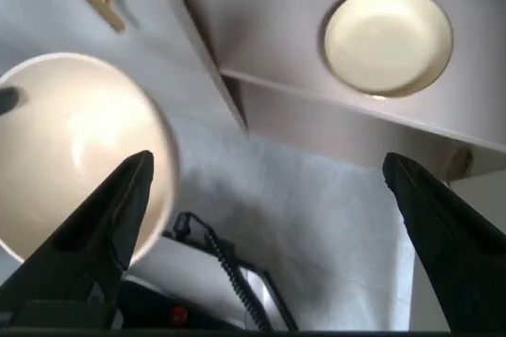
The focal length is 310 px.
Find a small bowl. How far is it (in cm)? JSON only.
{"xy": [388, 45], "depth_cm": 37.6}
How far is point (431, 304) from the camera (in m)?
0.490
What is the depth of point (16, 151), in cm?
22.5
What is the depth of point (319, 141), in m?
0.634
